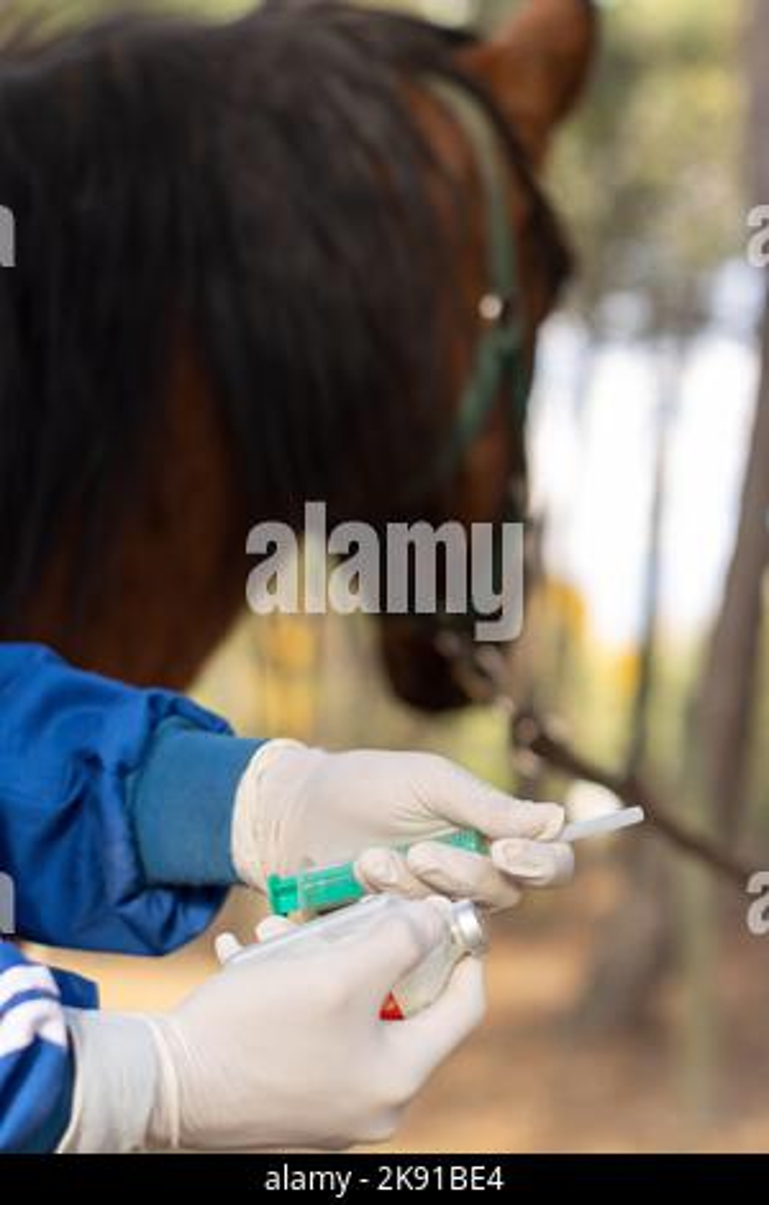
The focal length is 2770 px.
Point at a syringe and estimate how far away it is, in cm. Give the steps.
Position in the image: (352, 890)
Endpoints: (270, 898), (642, 811)
Size in pixels = √((642 − 270)² + (898 − 811)²) = 382 px
Real size ≈ 18.6 cm
Depth = focal length × real size ÷ size in pixels = 2770 × 18.6 ÷ 382 = 134.9 cm
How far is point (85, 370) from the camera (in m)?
1.90
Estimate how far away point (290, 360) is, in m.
1.99
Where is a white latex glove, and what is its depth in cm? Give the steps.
Position in the image: (278, 1047)
Endpoints: (73, 1119), (478, 980)
Size in pixels = √((478 − 73)² + (1119 − 980)²) = 428 px
Real size ≈ 19.1 cm
Depth = focal length × real size ÷ size in pixels = 2770 × 19.1 ÷ 428 = 123.6 cm
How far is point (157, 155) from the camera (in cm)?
194.3
